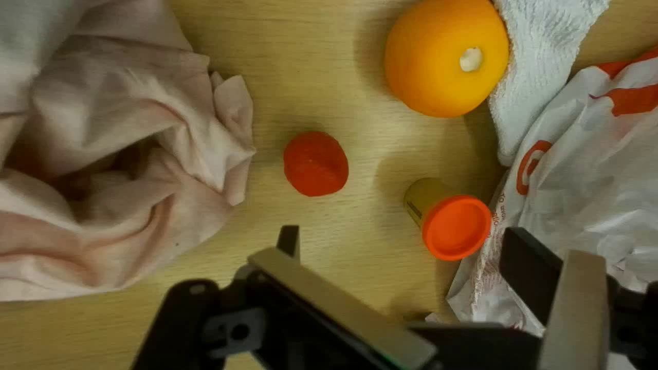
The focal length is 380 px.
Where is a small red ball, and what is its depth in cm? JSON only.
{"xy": [315, 164], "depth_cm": 23.7}
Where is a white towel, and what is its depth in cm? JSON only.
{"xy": [531, 60], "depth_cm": 24.5}
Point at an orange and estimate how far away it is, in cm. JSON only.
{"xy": [442, 56], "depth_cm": 20.8}
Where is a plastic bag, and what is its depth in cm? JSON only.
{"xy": [585, 196], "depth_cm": 28.5}
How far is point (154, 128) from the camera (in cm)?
18.5
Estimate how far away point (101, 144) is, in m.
0.172
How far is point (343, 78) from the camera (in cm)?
26.3
